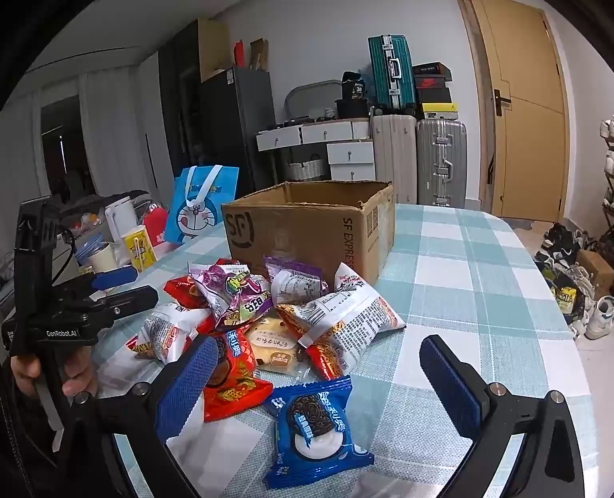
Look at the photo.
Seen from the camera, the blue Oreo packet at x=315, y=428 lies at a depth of 11.5 centimeters.
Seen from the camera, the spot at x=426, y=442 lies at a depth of 11.1 centimeters.
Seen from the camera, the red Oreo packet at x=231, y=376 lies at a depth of 15.5 centimeters.
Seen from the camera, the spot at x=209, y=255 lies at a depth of 44.9 centimeters.
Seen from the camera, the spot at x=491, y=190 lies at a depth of 166.7 centimeters.
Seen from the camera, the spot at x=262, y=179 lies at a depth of 221.3 centimeters.
